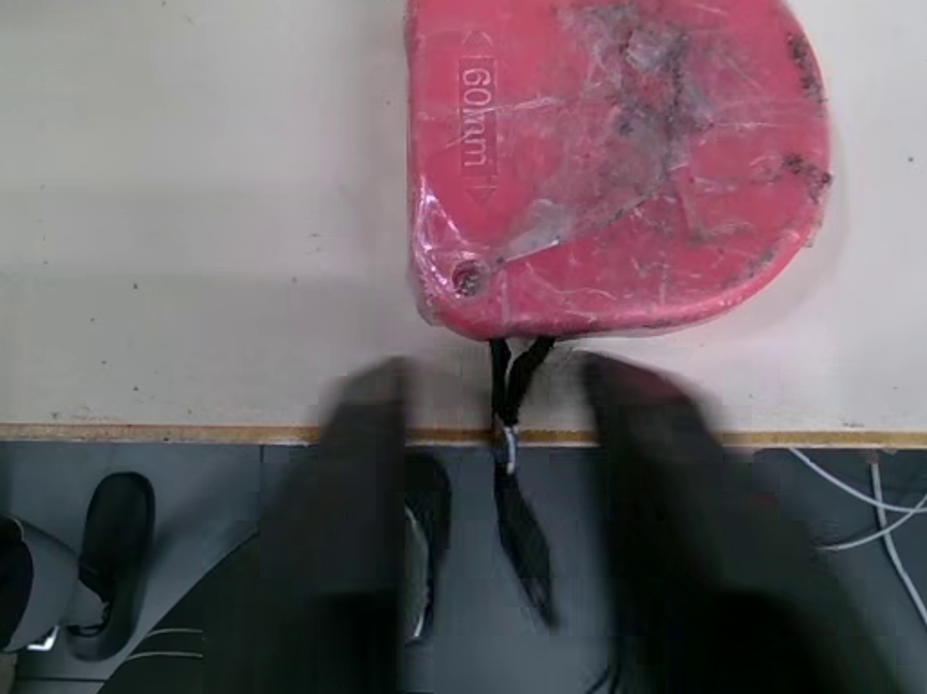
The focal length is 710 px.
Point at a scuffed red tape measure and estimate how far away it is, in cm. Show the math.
Position in the image: (606, 138)
Opposite edges: (410, 143), (826, 121)
Size in the image = sqrt((826 - 410)^2 + (143 - 121)^2) = 417 px
Actual size ≈ 5.8 cm
Distance from the camera = focal length * actual size / size in the image = 710 * 5.8 / 417 = 9.9 cm
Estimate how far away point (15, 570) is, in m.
0.464
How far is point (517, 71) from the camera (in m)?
0.099
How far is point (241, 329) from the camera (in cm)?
10.9
